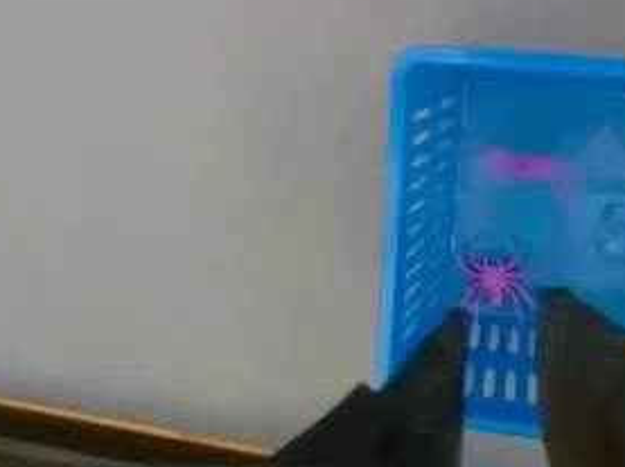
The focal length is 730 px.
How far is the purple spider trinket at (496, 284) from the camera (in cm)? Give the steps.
True span: about 2.0 cm
Endpoints: (468, 288), (522, 282)
Span in pixels = sqrt((522 - 468)^2 + (288 - 282)^2) = 54 px
Depth = focal length * true span / span in pixels = 730 * 2.0 / 54 = 27.0 cm
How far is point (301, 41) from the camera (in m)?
0.255
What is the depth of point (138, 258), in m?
0.288
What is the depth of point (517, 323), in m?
0.265
